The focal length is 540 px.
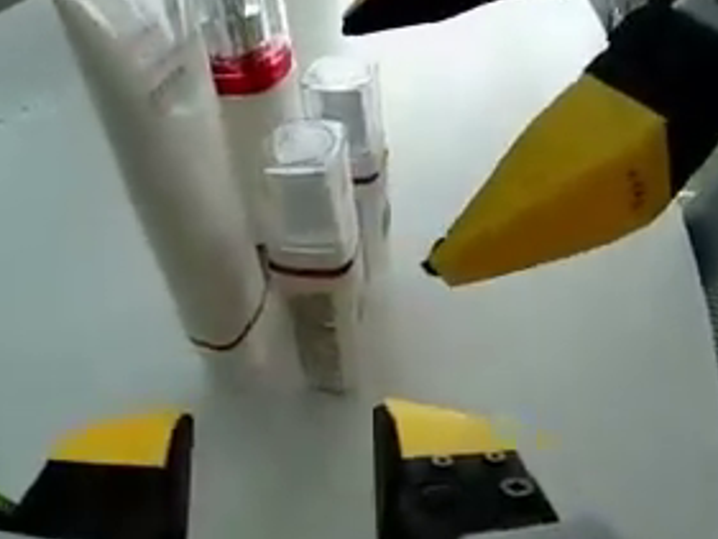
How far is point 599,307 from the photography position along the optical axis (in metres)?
0.26

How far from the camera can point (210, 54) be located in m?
0.18

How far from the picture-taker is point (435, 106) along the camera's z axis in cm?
41.2

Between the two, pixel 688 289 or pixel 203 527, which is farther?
pixel 688 289

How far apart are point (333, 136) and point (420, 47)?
39.0 cm

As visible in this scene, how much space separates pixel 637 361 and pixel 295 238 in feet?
0.57

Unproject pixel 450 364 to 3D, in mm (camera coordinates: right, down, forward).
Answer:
(43, 44, 243)

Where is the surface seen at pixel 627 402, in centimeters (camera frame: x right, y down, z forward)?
(12.2, 6.4, 21.7)

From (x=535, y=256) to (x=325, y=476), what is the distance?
0.15 m

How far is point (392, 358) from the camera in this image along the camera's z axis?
0.25 m

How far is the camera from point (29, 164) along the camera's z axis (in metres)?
0.40

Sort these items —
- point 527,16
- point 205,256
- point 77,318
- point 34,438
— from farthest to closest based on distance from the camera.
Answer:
point 527,16 → point 77,318 → point 34,438 → point 205,256

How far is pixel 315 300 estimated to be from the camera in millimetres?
186

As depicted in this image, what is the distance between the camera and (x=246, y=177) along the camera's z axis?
0.676 feet

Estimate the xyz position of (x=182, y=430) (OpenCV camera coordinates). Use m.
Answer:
(-0.033, 0.033, 0.099)

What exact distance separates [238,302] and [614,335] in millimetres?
177

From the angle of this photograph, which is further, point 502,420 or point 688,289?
point 688,289

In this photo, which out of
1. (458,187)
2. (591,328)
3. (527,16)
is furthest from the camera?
(527,16)

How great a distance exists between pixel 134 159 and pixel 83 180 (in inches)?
10.59

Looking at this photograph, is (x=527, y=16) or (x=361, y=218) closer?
(x=361, y=218)

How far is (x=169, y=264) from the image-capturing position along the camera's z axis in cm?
18.4

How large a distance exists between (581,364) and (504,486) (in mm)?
170

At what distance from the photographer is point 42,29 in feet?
2.39
